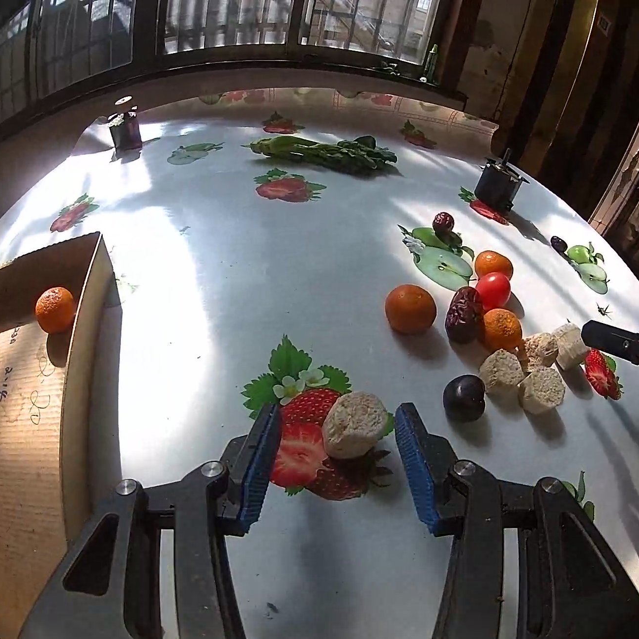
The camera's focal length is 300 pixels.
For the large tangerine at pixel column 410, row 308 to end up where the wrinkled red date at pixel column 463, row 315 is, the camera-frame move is 4 centimeters right, 0 centimeters down and 0 centimeters forward.
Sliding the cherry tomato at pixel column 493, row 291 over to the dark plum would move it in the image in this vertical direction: down.
